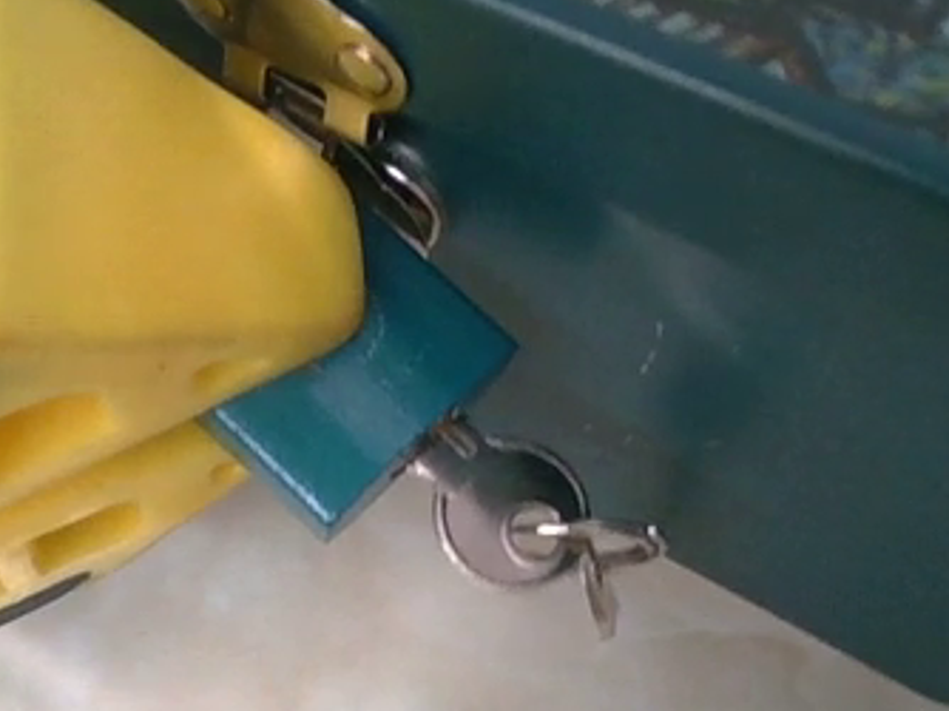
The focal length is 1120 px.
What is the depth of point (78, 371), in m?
0.072
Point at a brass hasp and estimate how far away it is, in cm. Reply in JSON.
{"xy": [288, 41], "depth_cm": 8.9}
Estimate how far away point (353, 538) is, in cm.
17.2
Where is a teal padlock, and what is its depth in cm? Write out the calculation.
Position in the image: (379, 399)
Opposite edges: (264, 473), (446, 277)
Apparent size = sqrt((446 - 264)^2 + (473 - 277)^2) = 267 px
Real size: about 2.3 cm
Depth = focal length * real size / apparent size = 1120 * 2.3 / 267 = 9.6 cm
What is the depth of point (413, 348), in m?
0.094
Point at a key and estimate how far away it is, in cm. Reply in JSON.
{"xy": [507, 513], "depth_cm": 9.4}
